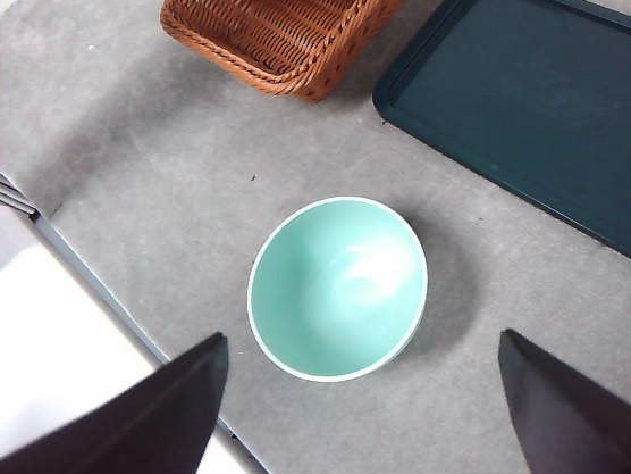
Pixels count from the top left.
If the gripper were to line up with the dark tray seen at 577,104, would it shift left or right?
Right, I think.

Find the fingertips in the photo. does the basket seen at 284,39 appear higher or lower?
In the photo, the basket seen at 284,39 appears higher than the fingertips.

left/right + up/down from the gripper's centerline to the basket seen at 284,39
7.4 cm left and 6.0 cm up, roughly.

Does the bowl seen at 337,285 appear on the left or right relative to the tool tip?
That's left.

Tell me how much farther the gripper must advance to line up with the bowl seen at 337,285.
23.1 cm or so.

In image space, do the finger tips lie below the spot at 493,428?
No.

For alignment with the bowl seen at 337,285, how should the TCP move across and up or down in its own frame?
It's 1.9 cm left and 10.6 cm down in the gripper's frame.

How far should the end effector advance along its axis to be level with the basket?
40.9 cm along the approach axis.

